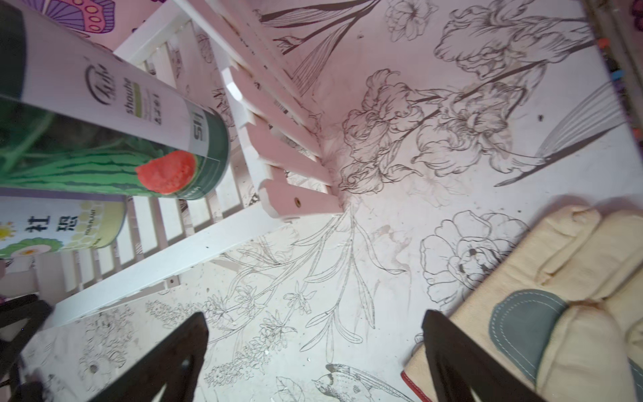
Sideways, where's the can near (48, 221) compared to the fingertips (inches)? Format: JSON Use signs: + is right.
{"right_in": -8.2}
